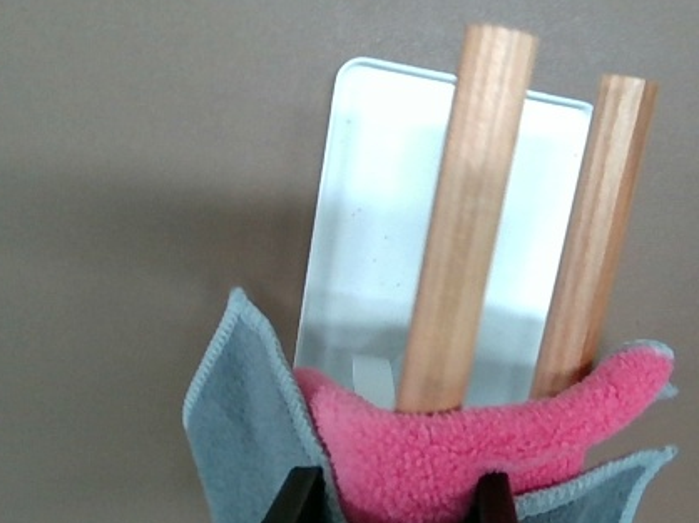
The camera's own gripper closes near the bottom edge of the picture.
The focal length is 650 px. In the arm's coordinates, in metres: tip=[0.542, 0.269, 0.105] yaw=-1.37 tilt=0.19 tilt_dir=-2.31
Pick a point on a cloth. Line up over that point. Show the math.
Cloth: at (450, 446)
Where the gripper would land: (396, 504)
Gap right in the image ≈ 0.012 m
Gap up in the image ≈ 0.026 m
Image right, in the arm's axes = (cos(yaw), sin(yaw)) = (cos(-1.37), sin(-1.37)) = (0.199, -0.980)
Image up, in the arm's axes = (-sin(yaw), cos(yaw)) = (0.980, 0.199)
Move = gap right × image right + gap up × image up = 0.012 × (0.199, -0.980) + 0.026 × (0.980, 0.199) = (0.028, -0.007) m
Target = tip + move = (0.542, 0.269) + (0.028, -0.007) = (0.570, 0.262) m
Distance to move = √(0.028² + (-0.007)²) = 0.029 m
Lined up before the move (within 0.02 m)? 0.029 ≥ 0.02, so no
